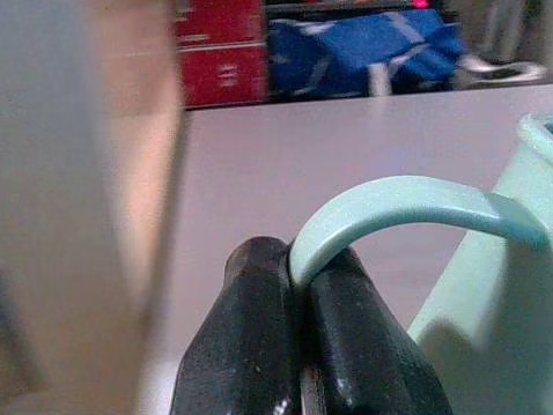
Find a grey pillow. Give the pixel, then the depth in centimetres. This photo doesn't show any grey pillow.
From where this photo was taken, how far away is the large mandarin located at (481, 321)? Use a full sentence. I can't answer that: there isn't a large mandarin in the photo.
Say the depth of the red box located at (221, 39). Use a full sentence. In camera coordinates, the red box located at (221, 39) has a depth of 83.1 centimetres.
